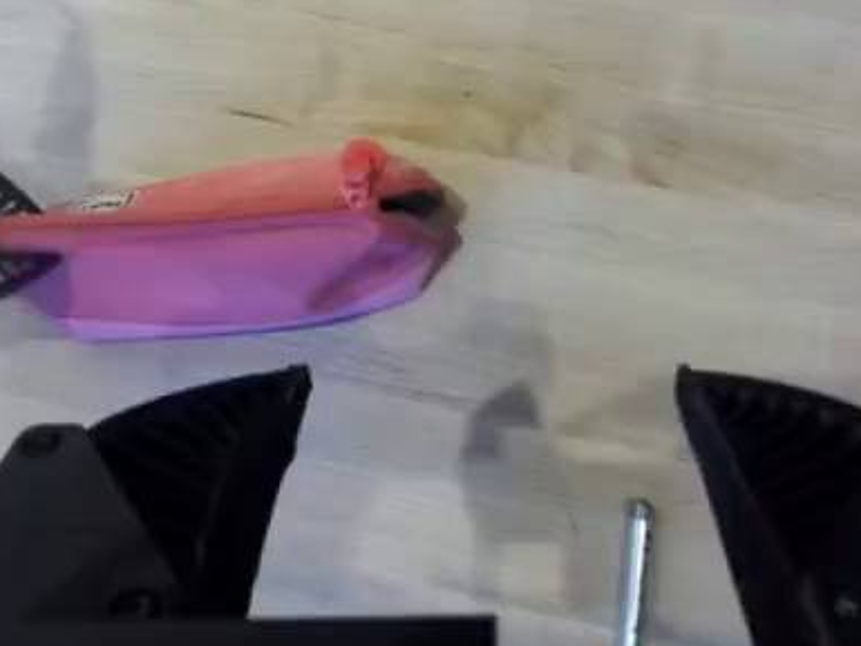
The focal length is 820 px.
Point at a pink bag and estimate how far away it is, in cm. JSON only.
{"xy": [280, 244], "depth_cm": 37.1}
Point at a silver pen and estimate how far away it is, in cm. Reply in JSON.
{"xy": [638, 510], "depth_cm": 40.5}
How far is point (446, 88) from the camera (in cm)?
45.2
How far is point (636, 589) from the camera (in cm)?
40.1
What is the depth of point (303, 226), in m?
0.36
